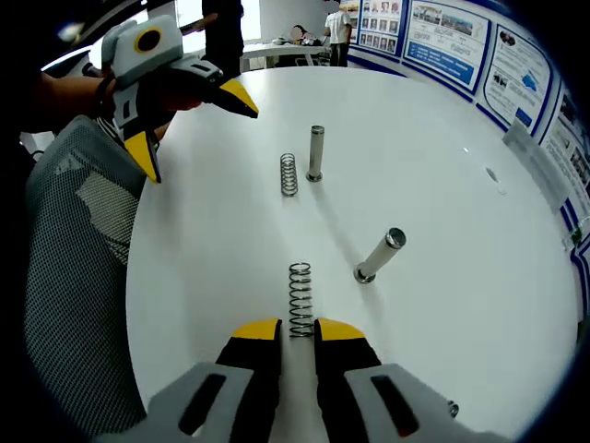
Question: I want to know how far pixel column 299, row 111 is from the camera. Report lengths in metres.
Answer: 0.288

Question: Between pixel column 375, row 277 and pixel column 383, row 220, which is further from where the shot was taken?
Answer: pixel column 383, row 220

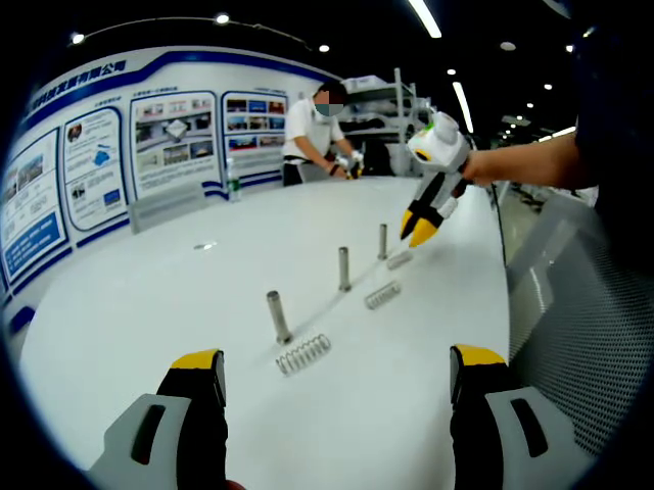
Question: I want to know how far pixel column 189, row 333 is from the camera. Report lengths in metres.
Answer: 0.202

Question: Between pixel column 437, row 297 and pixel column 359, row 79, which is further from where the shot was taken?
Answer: pixel column 359, row 79

